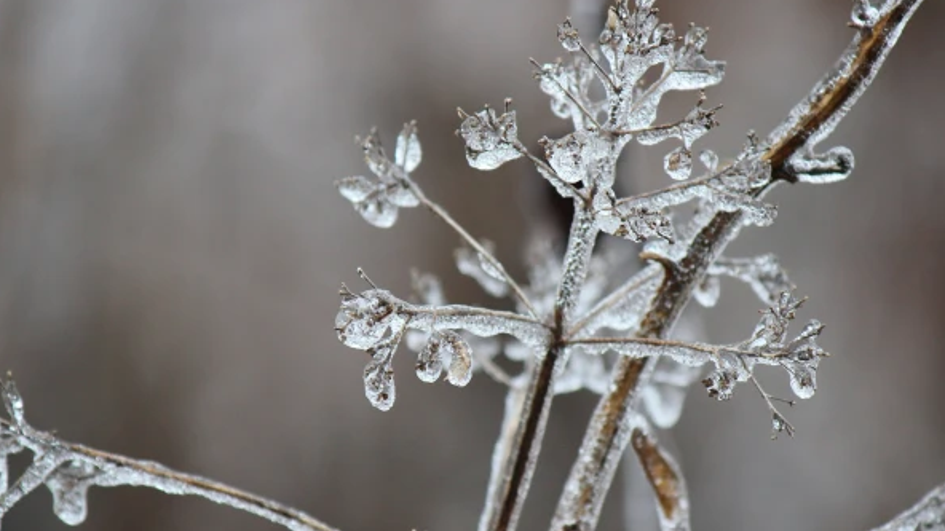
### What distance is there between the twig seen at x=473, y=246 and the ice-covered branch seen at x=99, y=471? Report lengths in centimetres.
roughly 5.5 cm

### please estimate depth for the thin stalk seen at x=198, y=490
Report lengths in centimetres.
roughly 14.1 cm

